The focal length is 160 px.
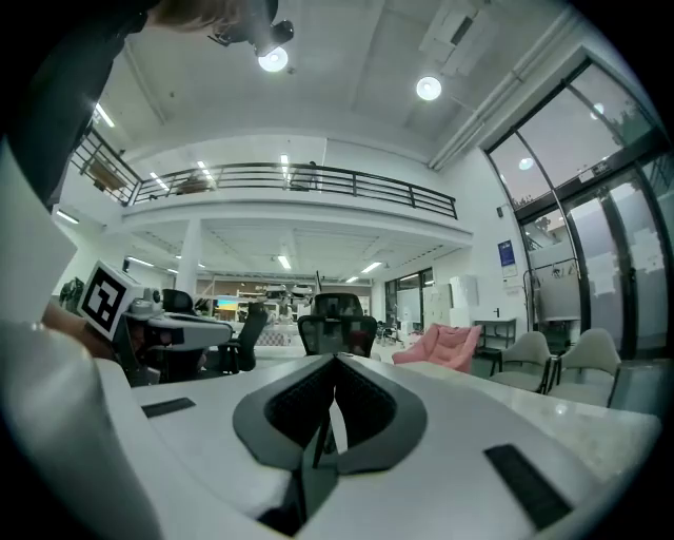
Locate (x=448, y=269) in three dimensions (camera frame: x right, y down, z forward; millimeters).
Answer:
(2841, -121, 3596)

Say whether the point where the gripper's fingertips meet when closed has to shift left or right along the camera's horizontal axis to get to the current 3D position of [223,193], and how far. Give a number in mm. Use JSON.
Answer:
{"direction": "left", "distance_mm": 1829}

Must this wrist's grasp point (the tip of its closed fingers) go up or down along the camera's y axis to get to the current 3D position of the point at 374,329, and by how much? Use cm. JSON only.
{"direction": "down", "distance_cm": 29.3}

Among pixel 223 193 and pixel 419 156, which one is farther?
pixel 419 156

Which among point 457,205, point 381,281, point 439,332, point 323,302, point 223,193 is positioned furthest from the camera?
point 381,281

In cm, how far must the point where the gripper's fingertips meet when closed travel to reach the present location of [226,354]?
174.4

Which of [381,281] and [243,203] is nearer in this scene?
[243,203]

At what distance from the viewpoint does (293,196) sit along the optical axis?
7.403ft

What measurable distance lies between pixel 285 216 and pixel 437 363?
2.67 meters

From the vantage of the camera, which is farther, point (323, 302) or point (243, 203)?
point (243, 203)

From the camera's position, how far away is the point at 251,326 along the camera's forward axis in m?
1.71

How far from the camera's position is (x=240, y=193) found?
212.7cm

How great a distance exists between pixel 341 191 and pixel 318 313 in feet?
8.21

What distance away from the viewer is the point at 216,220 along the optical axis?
2127 mm

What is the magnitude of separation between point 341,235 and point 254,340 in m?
2.59

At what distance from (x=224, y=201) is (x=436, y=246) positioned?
4.76 meters

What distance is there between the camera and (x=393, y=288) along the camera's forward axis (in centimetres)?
577.3

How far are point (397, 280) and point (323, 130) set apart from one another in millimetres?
5284

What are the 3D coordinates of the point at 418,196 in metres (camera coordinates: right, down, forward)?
(1.817, -1.734, 3.123)

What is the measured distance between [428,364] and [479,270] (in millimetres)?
3161

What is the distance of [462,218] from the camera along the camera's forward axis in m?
3.09

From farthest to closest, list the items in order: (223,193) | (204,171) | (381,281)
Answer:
(381,281) → (204,171) → (223,193)

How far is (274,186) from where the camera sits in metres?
2.52

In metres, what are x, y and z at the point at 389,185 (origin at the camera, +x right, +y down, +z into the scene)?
(1.100, -1.894, 3.030)

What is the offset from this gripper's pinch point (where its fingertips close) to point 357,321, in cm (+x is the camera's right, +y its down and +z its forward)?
(13.1, 23.7, 84.5)

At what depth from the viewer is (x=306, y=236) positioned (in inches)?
134.00

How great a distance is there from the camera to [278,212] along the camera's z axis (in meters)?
2.25
